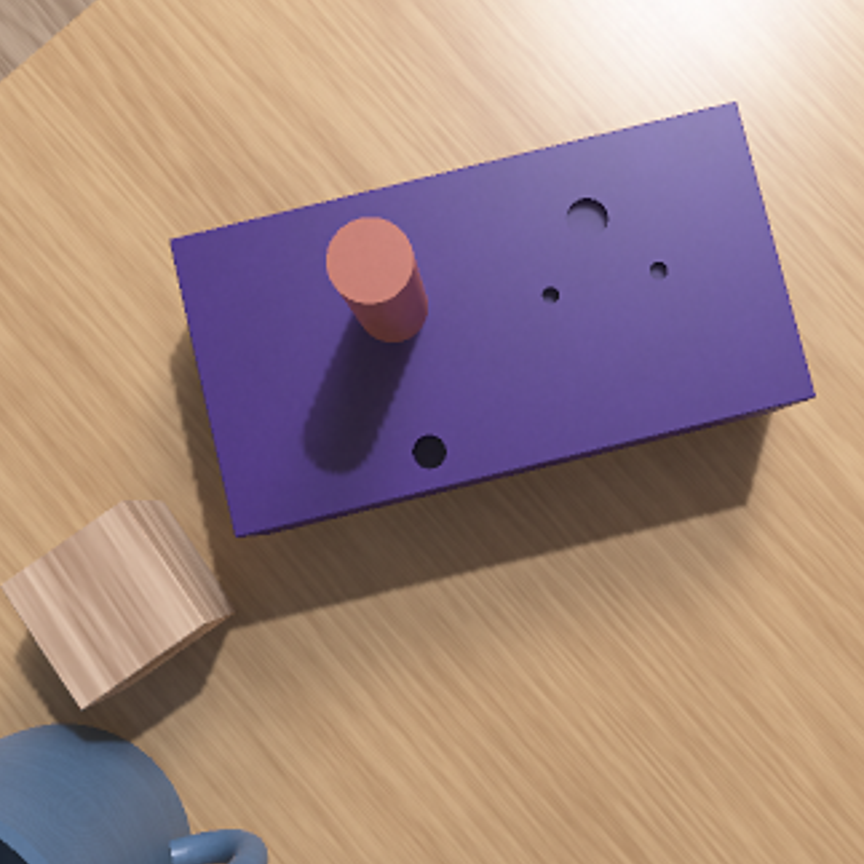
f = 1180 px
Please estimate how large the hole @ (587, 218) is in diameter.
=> ~12 mm
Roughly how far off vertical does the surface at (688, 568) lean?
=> ~90 degrees
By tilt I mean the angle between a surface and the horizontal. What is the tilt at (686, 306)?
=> ~0 degrees
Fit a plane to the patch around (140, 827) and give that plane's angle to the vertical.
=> ~1 degree
